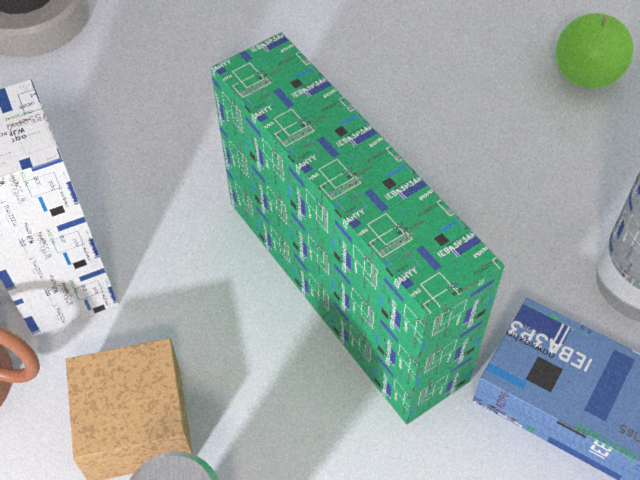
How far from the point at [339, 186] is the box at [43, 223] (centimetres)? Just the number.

19.5

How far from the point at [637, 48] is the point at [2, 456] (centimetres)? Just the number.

64.9

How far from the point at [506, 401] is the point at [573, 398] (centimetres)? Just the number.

4.5

